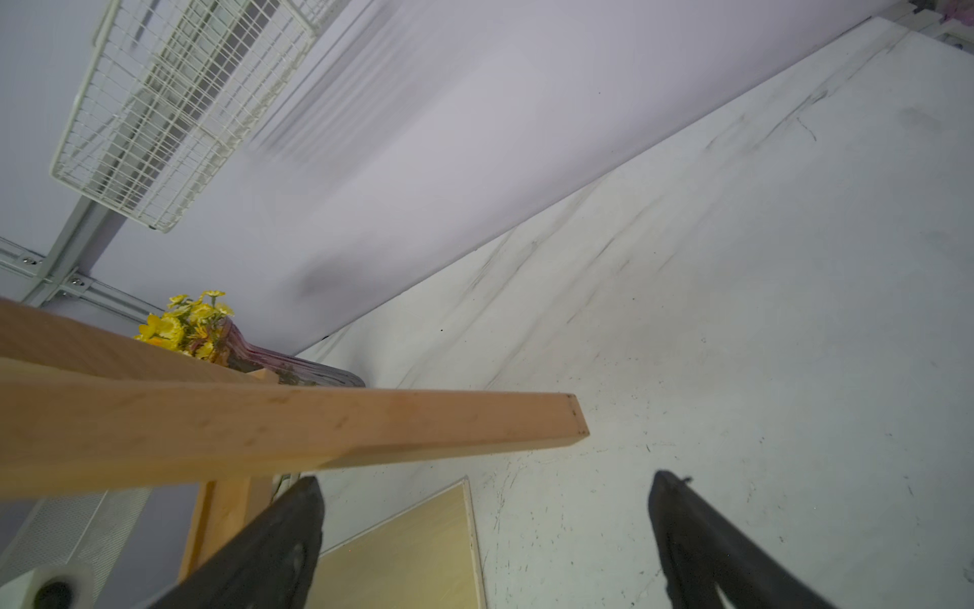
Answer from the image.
left/right distance from the fingertips to the pale plywood board @ (411, 563)
[m] Tell me briefly. Should be 0.073 m left.
What vertical correction in the tool frame aligns the tool tip with the pale plywood board @ (411, 563) (m)? Tell me briefly. Move 0.296 m down.
What is the forward (approach-axis) distance from the jaw tips to the pale plywood board @ (411, 563) (m)? Tell me briefly. The pale plywood board @ (411, 563) is 0.136 m ahead.
